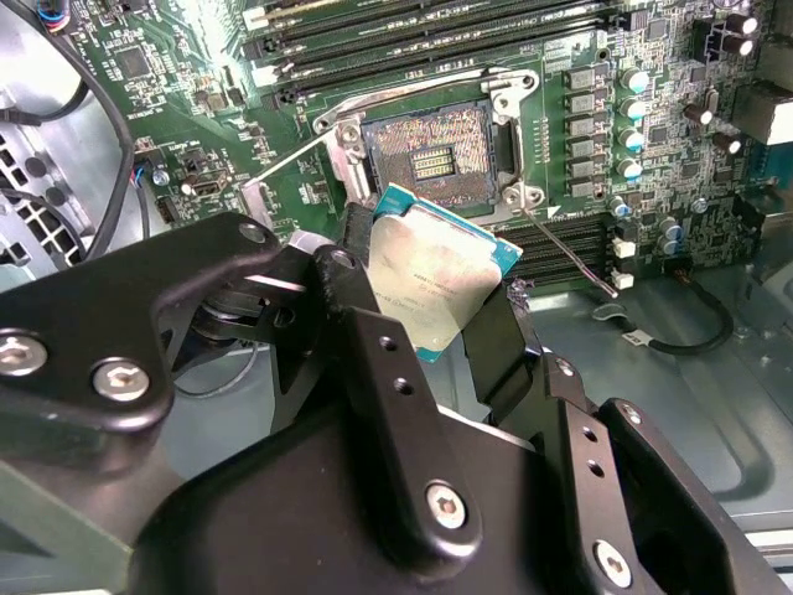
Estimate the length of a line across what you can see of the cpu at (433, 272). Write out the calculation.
Physical size ~ 4.1 cm
Opposite edges: (373, 223), (478, 309)
Apparent size = sqrt((478 - 373)**2 + (309 - 223)**2) = 136 px
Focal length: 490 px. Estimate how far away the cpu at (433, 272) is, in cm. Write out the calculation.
Distance = focal length * physical size / apparent size = 490 * 4.1 / 136 = 14.8 cm
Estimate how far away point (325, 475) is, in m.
0.066
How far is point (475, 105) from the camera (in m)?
0.219
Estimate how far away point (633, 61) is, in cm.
20.9
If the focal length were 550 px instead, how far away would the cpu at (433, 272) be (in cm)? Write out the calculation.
Distance = focal length * physical size / apparent size = 550 * 4.1 / 136 = 16.6 cm
